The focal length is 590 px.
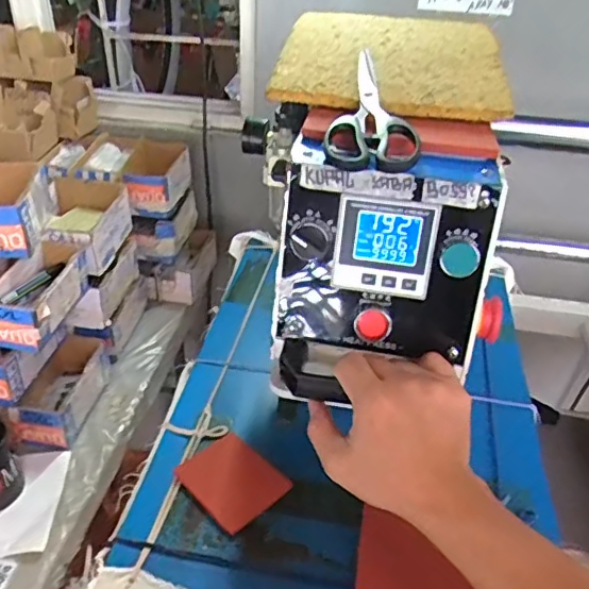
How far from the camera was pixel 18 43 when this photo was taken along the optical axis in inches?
41.52

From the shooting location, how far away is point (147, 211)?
1.033m

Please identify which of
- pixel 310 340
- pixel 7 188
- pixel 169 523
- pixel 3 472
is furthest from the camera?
pixel 7 188

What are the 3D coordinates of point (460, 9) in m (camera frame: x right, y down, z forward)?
(0.271, -0.465, 0.964)

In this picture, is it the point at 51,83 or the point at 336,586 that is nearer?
the point at 336,586

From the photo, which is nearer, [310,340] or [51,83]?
[310,340]

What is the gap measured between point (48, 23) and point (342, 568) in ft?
3.514

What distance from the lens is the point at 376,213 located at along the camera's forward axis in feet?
1.411

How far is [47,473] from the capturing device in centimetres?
79.4

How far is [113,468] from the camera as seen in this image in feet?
2.674

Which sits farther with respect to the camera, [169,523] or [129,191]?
[129,191]

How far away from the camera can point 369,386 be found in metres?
0.411

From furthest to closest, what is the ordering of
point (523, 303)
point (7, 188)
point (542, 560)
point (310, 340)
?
point (523, 303), point (7, 188), point (310, 340), point (542, 560)

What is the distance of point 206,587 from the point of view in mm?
500

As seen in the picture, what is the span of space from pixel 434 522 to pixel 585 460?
1.840 feet

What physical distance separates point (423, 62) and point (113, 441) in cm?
64.0

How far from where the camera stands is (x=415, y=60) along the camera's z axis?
1.759 ft

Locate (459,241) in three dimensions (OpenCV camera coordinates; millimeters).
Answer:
(119, -38, 427)

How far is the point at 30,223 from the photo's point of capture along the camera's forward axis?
2.556 feet

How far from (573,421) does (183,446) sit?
57.2 cm

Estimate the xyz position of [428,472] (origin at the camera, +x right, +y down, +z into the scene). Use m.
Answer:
(0.090, 0.119, 0.395)

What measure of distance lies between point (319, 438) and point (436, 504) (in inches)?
3.62

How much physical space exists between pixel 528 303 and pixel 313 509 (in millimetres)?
736
